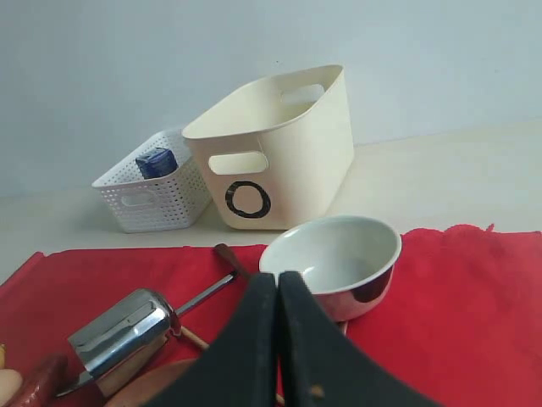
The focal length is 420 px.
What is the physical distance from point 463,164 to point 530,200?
122 mm

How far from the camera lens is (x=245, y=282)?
47.1 cm

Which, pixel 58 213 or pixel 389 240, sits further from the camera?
pixel 58 213

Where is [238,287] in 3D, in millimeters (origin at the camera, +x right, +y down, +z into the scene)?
(-35, 109, 458)

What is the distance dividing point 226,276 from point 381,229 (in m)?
0.19

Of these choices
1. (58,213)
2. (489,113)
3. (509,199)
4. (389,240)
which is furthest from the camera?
(58,213)

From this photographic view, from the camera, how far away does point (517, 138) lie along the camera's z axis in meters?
0.60

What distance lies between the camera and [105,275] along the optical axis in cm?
56.2

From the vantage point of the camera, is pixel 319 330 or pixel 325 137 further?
pixel 325 137

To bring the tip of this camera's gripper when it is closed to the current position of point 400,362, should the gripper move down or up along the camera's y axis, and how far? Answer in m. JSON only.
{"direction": "down", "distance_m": 0.100}

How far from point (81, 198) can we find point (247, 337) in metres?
0.91

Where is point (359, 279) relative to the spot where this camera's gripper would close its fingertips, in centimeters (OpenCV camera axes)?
(8.2, 5.2, 27.1)

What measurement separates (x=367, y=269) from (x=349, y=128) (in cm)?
29.6

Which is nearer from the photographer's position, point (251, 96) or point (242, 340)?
point (242, 340)

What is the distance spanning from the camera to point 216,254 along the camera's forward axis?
526 millimetres

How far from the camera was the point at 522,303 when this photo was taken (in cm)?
34.3

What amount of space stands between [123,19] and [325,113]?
0.42 metres

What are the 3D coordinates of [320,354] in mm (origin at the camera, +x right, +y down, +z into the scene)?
(9, 30, 75)

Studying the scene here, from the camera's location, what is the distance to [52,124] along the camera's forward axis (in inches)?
34.95

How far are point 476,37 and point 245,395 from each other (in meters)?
0.67

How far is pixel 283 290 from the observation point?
0.337ft

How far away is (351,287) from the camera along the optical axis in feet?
1.06

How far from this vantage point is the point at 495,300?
13.89 inches

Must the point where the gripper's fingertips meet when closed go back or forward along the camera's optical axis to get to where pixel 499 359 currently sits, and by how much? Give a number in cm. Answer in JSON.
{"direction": "forward", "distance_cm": 18.5}

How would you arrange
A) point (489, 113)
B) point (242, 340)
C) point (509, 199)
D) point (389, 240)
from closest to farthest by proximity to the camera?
point (242, 340), point (389, 240), point (509, 199), point (489, 113)

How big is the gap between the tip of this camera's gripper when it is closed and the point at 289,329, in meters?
0.03

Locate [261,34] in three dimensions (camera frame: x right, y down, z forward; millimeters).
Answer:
(-14, -249, 682)
